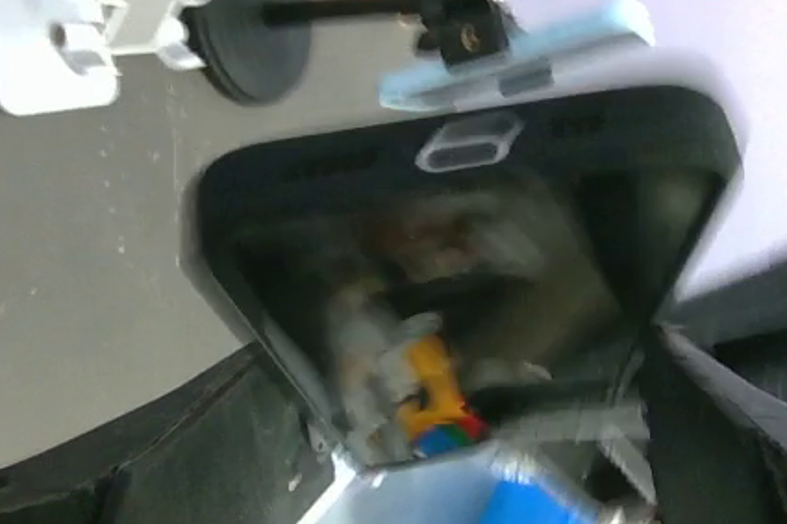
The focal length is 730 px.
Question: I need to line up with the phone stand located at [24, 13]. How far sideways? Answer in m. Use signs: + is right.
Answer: -0.200

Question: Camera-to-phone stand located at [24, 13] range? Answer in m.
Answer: 0.324

